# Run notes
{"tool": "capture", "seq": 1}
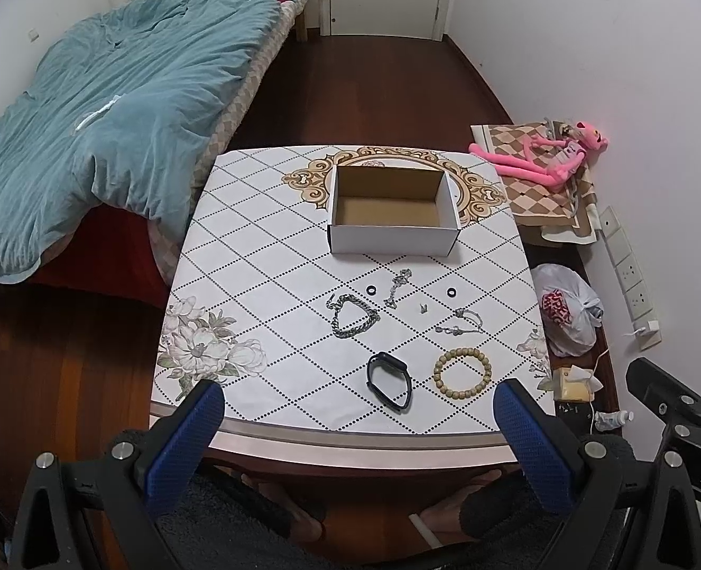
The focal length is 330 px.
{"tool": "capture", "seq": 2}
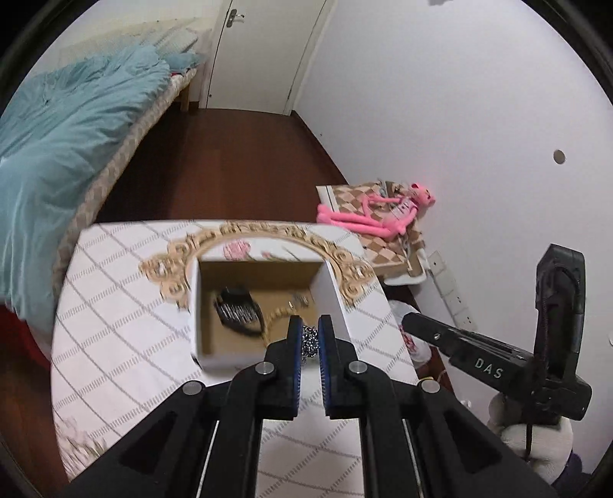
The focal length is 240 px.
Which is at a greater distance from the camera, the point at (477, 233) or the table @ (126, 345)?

The point at (477, 233).

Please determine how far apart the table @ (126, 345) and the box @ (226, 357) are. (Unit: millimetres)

Straight line: 154mm.

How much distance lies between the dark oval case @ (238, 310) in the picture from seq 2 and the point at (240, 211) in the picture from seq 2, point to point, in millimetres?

Roughly 849mm in a straight line.

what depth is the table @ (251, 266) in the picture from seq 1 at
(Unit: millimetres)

Close to 470mm.

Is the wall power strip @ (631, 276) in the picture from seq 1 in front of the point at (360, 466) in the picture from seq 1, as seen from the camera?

no

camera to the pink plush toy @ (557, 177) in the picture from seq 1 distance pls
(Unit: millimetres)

It's 767mm away.

